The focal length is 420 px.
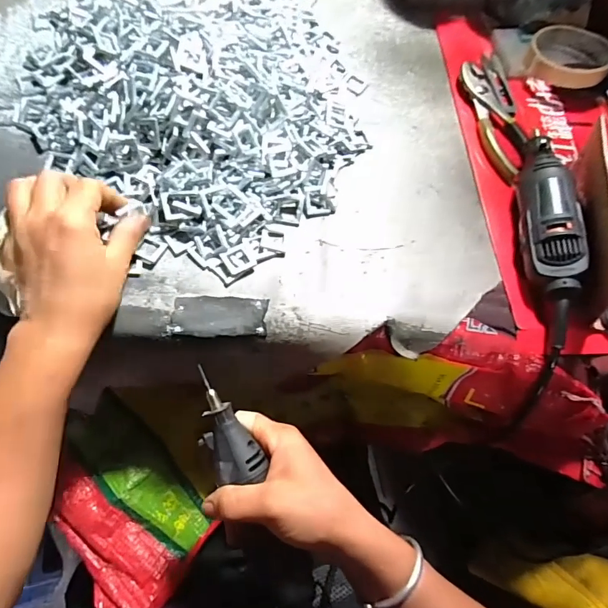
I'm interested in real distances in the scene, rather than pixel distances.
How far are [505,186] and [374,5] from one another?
11.22 inches

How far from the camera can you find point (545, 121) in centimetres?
50.1

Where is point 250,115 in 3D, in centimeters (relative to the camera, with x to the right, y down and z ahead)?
(-5.0, -16.9, 39.1)

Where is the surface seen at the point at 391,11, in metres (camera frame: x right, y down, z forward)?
(0.104, -0.353, 0.546)

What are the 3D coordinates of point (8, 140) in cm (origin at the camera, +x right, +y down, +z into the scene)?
(-27.9, -15.3, 38.7)

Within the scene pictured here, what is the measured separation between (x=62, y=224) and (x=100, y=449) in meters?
0.263

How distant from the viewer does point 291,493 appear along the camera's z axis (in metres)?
0.284

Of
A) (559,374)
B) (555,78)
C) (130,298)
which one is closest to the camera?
(130,298)

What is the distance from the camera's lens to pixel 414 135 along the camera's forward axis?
18.62 inches

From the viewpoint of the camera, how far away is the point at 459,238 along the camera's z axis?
0.423 meters

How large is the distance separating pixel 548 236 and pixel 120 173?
0.383 m

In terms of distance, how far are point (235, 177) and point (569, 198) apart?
29.5cm

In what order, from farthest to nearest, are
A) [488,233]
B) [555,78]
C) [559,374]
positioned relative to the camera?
[555,78]
[488,233]
[559,374]

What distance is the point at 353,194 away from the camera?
423mm

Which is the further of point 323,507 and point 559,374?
point 559,374

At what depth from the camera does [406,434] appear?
538mm

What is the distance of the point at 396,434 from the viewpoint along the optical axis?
1.793 ft

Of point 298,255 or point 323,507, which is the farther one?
point 298,255

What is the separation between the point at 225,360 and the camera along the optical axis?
36.4 centimetres

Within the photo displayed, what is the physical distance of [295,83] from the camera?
436mm

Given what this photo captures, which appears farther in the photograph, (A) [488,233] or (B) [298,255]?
(A) [488,233]

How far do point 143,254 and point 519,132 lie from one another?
40.2cm

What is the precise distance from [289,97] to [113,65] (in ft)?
0.565
